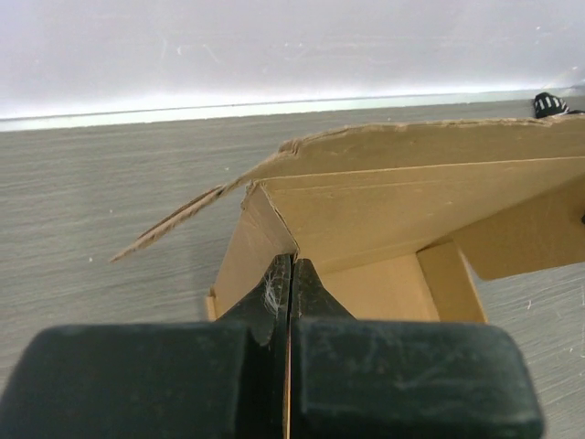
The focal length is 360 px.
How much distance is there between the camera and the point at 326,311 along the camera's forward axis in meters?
0.089

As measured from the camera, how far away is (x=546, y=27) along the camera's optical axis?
47.7 centimetres

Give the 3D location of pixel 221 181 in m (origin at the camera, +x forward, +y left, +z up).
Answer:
(0.414, 0.083, 0.046)

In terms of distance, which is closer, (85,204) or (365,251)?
(365,251)

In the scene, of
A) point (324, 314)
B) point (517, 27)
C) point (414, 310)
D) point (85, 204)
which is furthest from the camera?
point (517, 27)

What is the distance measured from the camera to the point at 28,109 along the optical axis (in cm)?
38.9

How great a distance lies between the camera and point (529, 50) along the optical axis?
1.682ft

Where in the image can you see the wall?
(245, 261)

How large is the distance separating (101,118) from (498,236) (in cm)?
43.3

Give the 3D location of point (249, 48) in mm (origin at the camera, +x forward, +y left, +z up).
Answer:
(389, 48, 189)

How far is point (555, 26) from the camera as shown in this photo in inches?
18.78

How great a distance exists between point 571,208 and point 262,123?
0.332 m

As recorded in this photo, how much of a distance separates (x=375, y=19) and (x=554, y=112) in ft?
1.205

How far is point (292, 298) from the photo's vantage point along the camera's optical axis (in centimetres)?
10.0

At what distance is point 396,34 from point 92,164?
0.378m

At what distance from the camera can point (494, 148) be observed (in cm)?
16.0

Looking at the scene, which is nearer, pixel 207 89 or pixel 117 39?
pixel 117 39

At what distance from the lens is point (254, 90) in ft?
1.479
